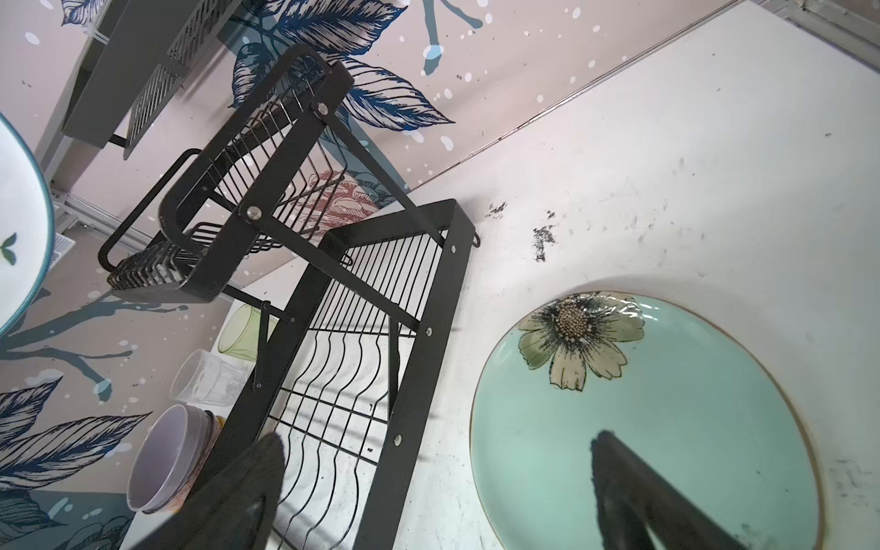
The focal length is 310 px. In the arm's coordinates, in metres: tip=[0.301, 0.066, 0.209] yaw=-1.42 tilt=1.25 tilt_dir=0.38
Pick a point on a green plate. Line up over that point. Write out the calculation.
Green plate: at (668, 418)
Spot straight below the gripper: (592, 506)
Error right in the image: about 0.066 m
Error up in the image: about 0.044 m
Image right, in the arm's axes = (cos(yaw), sin(yaw)) = (cos(-1.42), sin(-1.42)) = (0.150, -0.989)
Image up, in the arm's axes = (-sin(yaw), cos(yaw)) = (0.989, 0.150)
Move = error right * image right + error up * image up = 0.066 * (0.150, -0.989) + 0.044 * (0.989, 0.150) = (0.053, -0.059) m
Goal = tip + move = (0.301, 0.066) + (0.053, -0.059) = (0.354, 0.007) m
Distance to move = sqrt(0.053^2 + (-0.059)^2) = 0.079 m
Already lined up (within 0.02 m)? 0.079 >= 0.02, so no
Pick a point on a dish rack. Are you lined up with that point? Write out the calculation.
Dish rack: at (418, 363)
Spot straight below the gripper: (592, 506)
Error right in the image: about -0.112 m
Error up in the image: about 0.108 m
Image right, in the arm's axes = (cos(yaw), sin(yaw)) = (cos(-1.42), sin(-1.42)) = (0.150, -0.989)
Image up, in the arm's axes = (-sin(yaw), cos(yaw)) = (0.989, 0.150)
Move = error right * image right + error up * image up = -0.112 * (0.150, -0.989) + 0.108 * (0.989, 0.150) = (0.090, 0.127) m
Goal = tip + move = (0.301, 0.066) + (0.090, 0.127) = (0.391, 0.193) m
Distance to move = sqrt(0.090^2 + 0.127^2) = 0.156 m
Lined up (within 0.02 m)? 0.156 >= 0.02, so no
